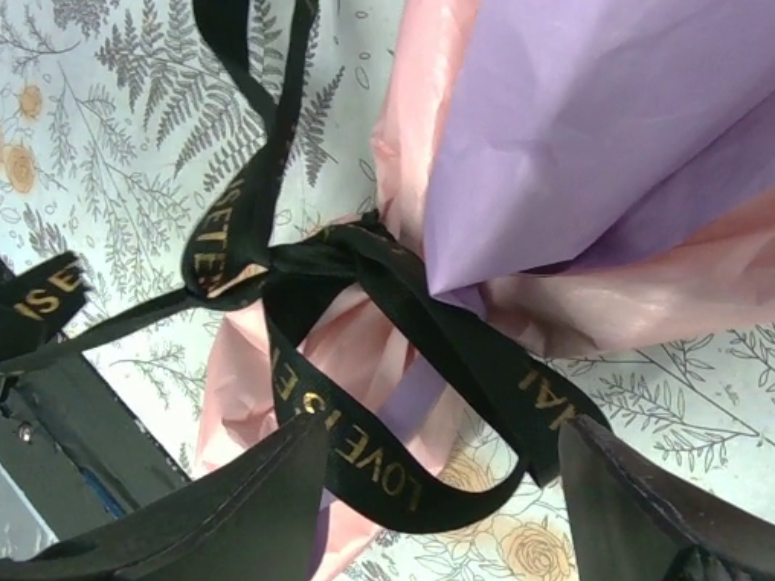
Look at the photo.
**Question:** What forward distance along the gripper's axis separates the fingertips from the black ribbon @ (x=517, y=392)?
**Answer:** about 2.3 cm

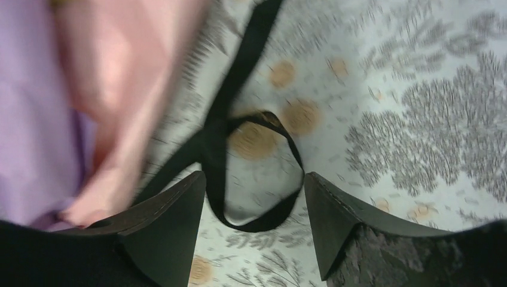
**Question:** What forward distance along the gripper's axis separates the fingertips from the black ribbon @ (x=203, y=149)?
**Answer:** about 6.3 cm

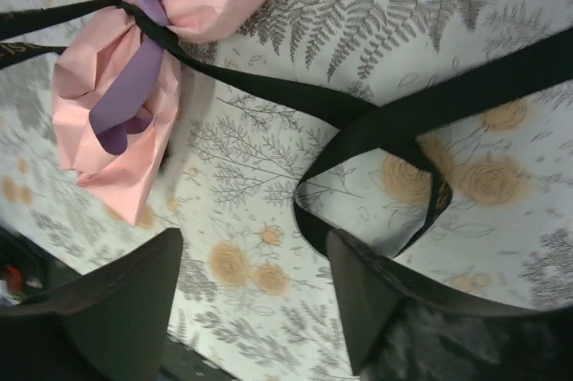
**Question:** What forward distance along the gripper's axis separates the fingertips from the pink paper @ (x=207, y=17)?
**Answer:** about 13.8 cm

